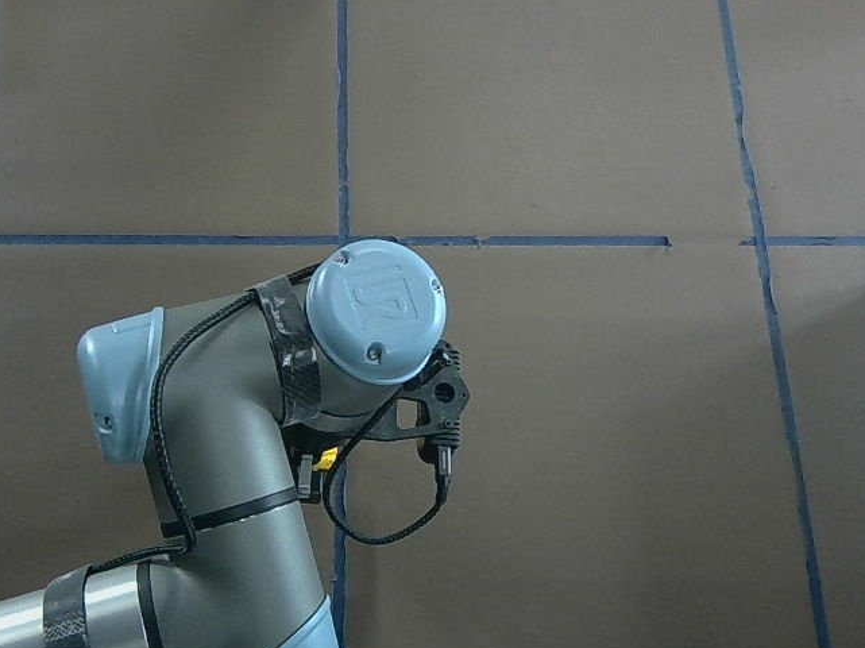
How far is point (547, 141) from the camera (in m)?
0.937
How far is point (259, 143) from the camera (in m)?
0.934
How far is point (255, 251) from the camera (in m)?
0.893
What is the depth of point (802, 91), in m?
0.966
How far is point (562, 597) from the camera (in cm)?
78.6
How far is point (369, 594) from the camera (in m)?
0.785
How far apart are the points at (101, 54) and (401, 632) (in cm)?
64.7
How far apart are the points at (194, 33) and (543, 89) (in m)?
0.365
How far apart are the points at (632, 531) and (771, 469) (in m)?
0.140
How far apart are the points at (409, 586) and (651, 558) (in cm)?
20.5
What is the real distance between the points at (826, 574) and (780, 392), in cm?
16.2
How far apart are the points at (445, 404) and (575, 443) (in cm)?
21.7
